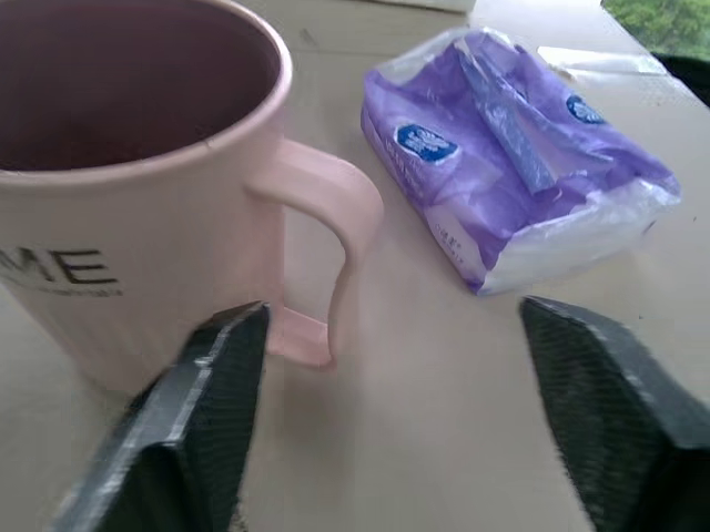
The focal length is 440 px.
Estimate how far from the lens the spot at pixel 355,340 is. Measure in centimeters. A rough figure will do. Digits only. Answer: 17
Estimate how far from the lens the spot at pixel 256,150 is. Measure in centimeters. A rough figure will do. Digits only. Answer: 9
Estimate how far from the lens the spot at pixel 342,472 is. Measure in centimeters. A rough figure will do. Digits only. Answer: 14
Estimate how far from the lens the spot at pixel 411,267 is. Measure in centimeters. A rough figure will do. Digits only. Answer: 19
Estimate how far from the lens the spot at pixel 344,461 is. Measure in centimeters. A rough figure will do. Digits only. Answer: 14
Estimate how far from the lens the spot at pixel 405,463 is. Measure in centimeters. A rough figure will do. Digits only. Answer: 14
